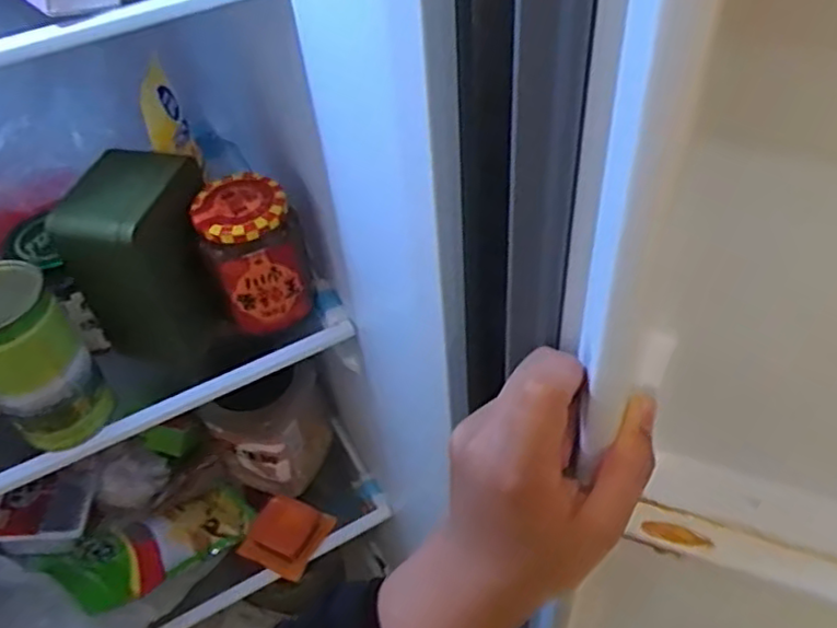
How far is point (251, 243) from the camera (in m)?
0.502
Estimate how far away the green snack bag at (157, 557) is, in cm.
72.5
